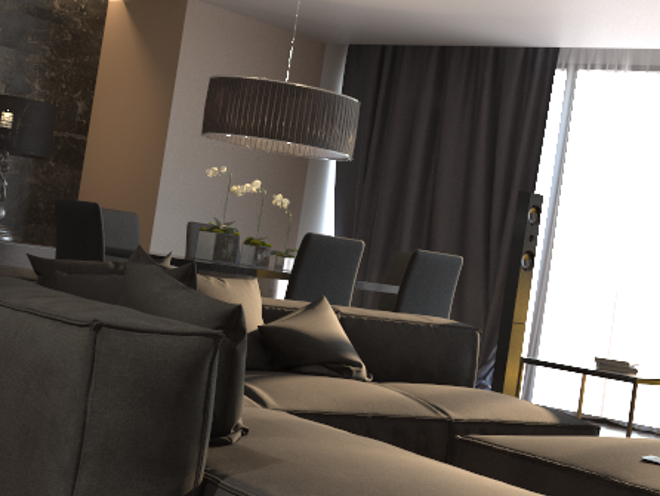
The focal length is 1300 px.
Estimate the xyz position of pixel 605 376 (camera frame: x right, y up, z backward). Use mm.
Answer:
(1070, -507, -5014)

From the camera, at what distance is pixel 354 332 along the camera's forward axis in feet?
16.5

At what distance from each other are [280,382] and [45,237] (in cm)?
591

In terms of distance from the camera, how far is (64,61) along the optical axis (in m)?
9.84

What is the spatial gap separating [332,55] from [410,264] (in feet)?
13.3

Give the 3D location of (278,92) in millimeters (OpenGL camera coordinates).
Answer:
(-246, 791, -6817)

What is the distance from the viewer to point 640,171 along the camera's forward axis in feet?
28.5

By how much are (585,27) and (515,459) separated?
4816 mm

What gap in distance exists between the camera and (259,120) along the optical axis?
684cm

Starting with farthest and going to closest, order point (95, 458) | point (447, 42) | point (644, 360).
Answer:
1. point (447, 42)
2. point (644, 360)
3. point (95, 458)

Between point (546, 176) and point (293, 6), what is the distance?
6.85 ft

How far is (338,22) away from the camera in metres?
9.27

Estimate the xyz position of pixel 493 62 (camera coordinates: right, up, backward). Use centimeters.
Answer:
(118, 134, -941)

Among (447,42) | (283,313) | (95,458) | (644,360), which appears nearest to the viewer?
(95,458)

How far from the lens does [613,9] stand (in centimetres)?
731

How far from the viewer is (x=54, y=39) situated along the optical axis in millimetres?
9779

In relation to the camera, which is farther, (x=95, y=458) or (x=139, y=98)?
(x=139, y=98)

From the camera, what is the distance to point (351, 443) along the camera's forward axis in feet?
10.3

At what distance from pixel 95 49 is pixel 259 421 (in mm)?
7094

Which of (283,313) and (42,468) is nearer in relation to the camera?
(42,468)

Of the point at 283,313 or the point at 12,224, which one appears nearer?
the point at 283,313

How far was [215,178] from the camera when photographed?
31.6 feet

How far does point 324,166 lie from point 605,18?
10.9ft
